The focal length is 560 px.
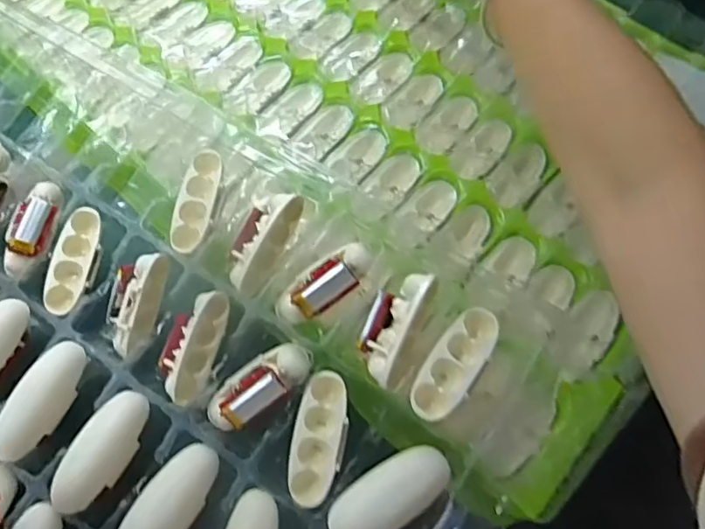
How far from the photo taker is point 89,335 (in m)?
0.318

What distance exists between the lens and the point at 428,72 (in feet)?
1.491

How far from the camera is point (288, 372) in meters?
0.310

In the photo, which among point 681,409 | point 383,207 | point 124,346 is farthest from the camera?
point 383,207

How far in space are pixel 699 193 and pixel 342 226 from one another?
194 millimetres

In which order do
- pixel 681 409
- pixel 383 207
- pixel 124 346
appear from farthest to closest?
pixel 383 207 > pixel 124 346 > pixel 681 409

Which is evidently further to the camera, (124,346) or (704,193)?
(124,346)

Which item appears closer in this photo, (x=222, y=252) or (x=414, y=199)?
(x=222, y=252)

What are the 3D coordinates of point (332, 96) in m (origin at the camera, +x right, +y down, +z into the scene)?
(-0.018, -0.129, 0.429)

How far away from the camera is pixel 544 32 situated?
33.3cm

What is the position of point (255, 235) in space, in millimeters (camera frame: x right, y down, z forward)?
(-57, -17, 316)

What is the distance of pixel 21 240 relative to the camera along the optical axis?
307mm

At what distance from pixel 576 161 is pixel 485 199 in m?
0.093

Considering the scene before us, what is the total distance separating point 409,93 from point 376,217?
0.383 ft

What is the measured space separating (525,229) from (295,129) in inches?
6.85

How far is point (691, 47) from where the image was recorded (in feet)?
1.655

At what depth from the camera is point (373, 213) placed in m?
0.396

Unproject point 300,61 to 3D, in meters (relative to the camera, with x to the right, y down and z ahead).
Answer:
(-0.043, -0.159, 0.432)

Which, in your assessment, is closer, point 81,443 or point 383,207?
point 81,443

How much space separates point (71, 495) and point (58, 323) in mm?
93

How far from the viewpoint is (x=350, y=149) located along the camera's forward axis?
0.412 m

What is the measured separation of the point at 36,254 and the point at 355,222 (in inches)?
8.27

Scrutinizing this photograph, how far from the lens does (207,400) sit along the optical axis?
1.015 feet
